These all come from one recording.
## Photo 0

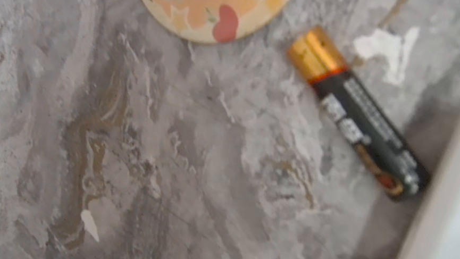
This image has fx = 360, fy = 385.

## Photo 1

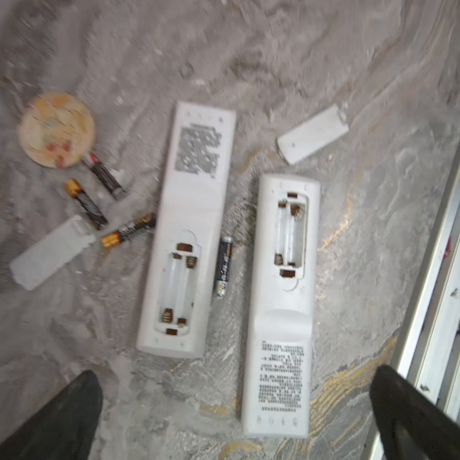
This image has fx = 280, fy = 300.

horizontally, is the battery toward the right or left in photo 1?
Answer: left
